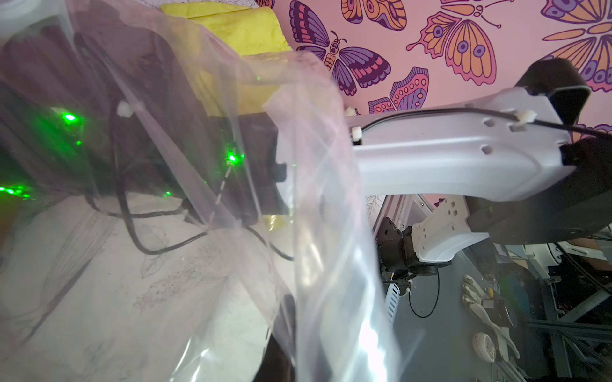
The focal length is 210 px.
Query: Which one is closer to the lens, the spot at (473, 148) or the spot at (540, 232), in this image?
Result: the spot at (473, 148)
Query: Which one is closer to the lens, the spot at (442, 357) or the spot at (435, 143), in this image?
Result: the spot at (435, 143)
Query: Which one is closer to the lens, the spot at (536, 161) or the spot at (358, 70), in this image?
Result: the spot at (536, 161)
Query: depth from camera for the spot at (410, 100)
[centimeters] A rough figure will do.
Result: ~57 cm
